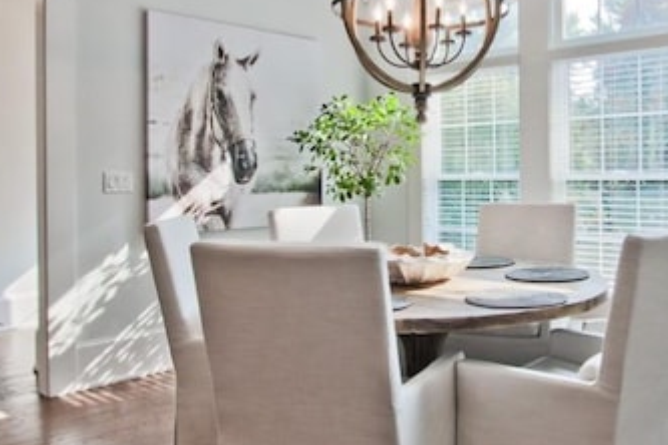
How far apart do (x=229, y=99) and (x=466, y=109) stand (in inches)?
62.0

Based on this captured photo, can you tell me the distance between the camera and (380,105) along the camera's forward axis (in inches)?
182

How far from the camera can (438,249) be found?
2.71 metres

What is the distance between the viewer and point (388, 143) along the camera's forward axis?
4748 millimetres

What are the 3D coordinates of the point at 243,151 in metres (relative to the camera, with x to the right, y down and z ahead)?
(-0.57, -0.47, 4.68)

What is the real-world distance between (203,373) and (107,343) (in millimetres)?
1887

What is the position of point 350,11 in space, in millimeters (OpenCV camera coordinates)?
(60, -753, 2461)

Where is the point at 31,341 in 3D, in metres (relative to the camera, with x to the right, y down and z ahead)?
(-2.08, 0.82, 5.42)

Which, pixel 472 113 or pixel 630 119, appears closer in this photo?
pixel 630 119

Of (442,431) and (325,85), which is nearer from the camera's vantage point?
(442,431)

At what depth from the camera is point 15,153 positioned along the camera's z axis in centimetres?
606

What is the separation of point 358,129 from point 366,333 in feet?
9.86

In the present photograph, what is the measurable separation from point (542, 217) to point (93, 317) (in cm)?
254

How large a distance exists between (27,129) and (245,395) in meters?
4.92

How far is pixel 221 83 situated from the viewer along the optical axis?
456 cm

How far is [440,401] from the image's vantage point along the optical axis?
1.99 meters

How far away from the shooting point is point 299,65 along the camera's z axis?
495cm

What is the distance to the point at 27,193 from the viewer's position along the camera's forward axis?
6126 mm

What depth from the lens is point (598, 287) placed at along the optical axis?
7.53 feet

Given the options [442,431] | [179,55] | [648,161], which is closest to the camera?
[442,431]

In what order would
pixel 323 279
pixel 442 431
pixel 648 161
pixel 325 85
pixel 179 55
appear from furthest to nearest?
1. pixel 325 85
2. pixel 179 55
3. pixel 648 161
4. pixel 442 431
5. pixel 323 279

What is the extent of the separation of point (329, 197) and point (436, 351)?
107 inches

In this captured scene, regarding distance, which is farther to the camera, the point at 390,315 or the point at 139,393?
the point at 139,393
